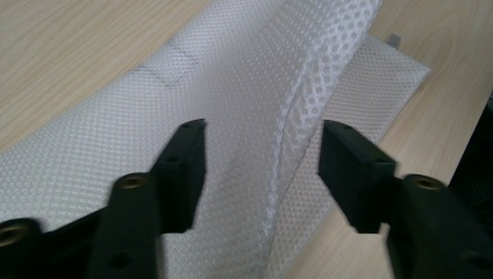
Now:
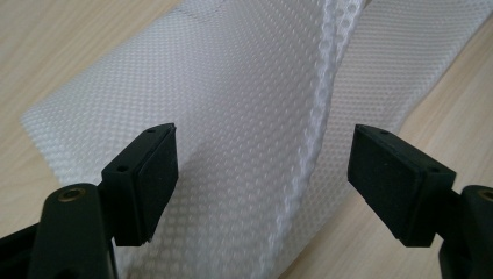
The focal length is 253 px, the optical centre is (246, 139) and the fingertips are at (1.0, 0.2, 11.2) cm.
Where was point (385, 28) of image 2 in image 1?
[332, 97]
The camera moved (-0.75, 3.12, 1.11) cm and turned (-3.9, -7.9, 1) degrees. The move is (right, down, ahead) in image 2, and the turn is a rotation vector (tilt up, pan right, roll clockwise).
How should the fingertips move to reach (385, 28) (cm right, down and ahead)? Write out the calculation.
Same point in image 1: (332, 97)
Lens distortion: small
With the camera's turn undone = (332, 97) rotated by (3.9, 7.9, -1) degrees = (374, 74)
Parallax in y = 74 - 28 = 46 px
Pixels from centre = 74 - 139 = -65 px
Depth = (focal length · move down - pixels from centre · move ahead) / parallax = (253 · 3.12 - (-65) · 1.11) / 46 = (789.36 - (-72.15)) / 46 = 861.51 / 46 = 18.7 cm
Right of the camera ≈ 10.4 cm
Down from the camera ≈ -8.3 cm
Offset = (right, down, depth) - fingertips = (10.4, -8.3, 18.7) - (1.0, 0.2, 11.2) = (9.4, -8.5, 7.5) cm
If I closed now, would that point be between the fingertips? no
